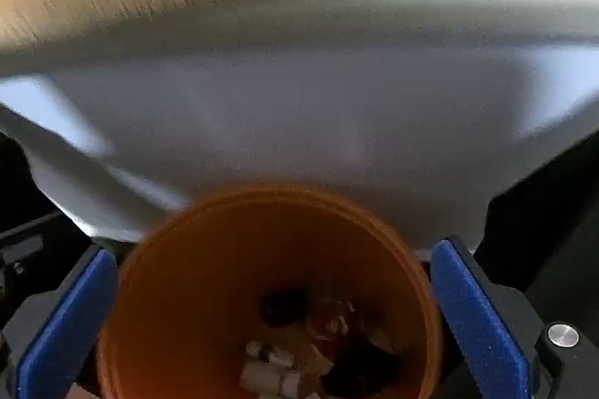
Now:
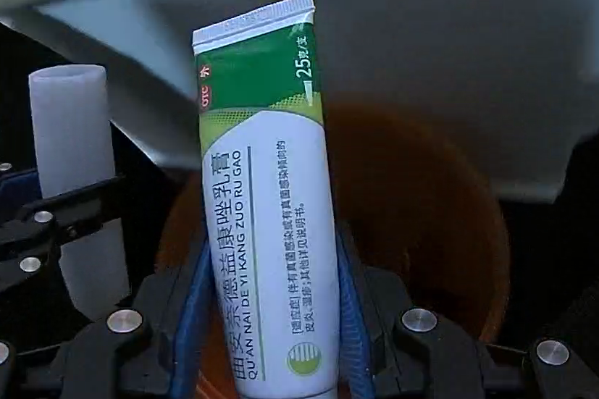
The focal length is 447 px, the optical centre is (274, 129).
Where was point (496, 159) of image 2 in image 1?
[424, 229]
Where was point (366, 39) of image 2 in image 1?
[292, 125]
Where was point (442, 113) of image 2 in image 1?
[368, 190]
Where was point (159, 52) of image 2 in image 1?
[94, 133]
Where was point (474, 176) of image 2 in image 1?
[400, 250]
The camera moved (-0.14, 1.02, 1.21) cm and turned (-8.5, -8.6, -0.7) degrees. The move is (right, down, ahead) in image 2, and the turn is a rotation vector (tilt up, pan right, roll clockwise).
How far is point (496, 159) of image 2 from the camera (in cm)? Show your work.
Match in image 1: (424, 229)
Lens distortion: too large to triangulate
Estimated depth ~ 32.9 cm
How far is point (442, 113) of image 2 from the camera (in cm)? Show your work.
Match in image 1: (368, 190)
Lens distortion: too large to triangulate
Estimated depth ~ 29.3 cm
